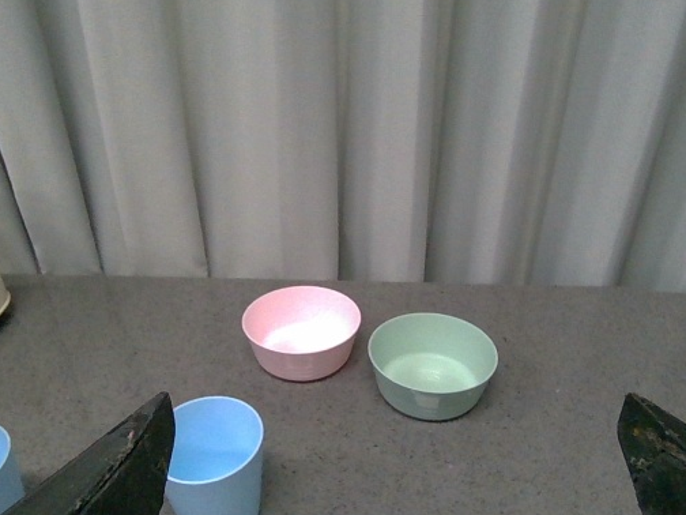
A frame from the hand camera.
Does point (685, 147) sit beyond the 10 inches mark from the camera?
Yes

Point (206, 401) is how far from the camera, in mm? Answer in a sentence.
The camera is separated from point (206, 401) by 392 millimeters.

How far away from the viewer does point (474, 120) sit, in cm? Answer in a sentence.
From the viewpoint of this photo, point (474, 120) is 64.5 centimeters away.

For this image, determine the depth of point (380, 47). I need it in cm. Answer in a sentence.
Looking through the camera, point (380, 47) is about 58.7 centimeters away.

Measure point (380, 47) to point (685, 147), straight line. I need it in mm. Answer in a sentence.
The 3D distance between point (380, 47) and point (685, 147) comes to 387 millimeters.

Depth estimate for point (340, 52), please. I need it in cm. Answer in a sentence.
Measured from the camera, point (340, 52) is 60.9 centimeters away.

